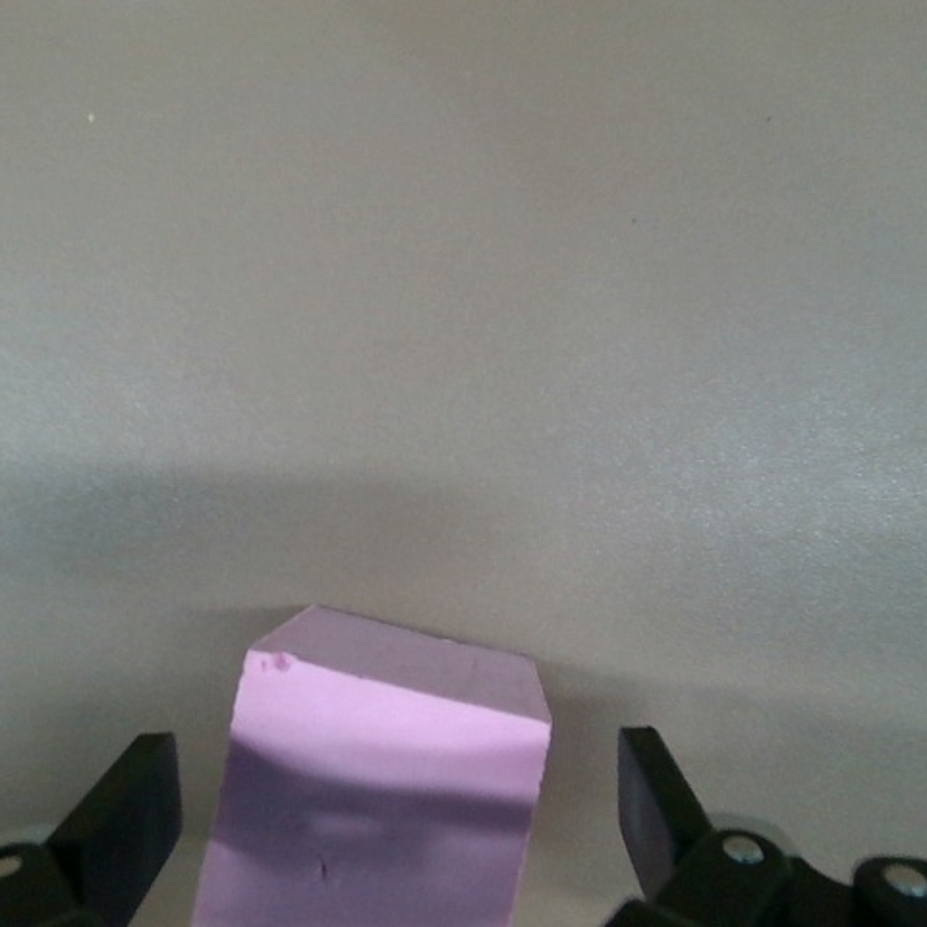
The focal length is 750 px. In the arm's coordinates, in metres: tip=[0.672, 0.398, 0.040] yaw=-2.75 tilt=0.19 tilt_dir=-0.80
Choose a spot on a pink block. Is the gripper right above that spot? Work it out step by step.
Pink block: pixel (379, 794)
Spot straight below the gripper: (401, 738)
Gap right in the picture ≈ -0.003 m
Gap up in the picture ≈ -0.006 m
Picture right, in the arm's axes = (cos(yaw), sin(yaw)) = (cos(-2.75), sin(-2.75)) = (-0.924, -0.382)
Picture up, in the arm's axes = (-sin(yaw), cos(yaw)) = (0.382, -0.924)
Move = gap right × picture right + gap up × picture up = -0.003 × (-0.924, -0.382) + (-0.006) × (0.382, -0.924) = (0.000, 0.007) m
Target = tip + move = (0.672, 0.398) + (0.000, 0.007) = (0.672, 0.405) m
Length of the move = √(0.000² + 0.007²) = 0.007 m
Lined up (within 0.02 m)? 0.007 < 0.02, so yes
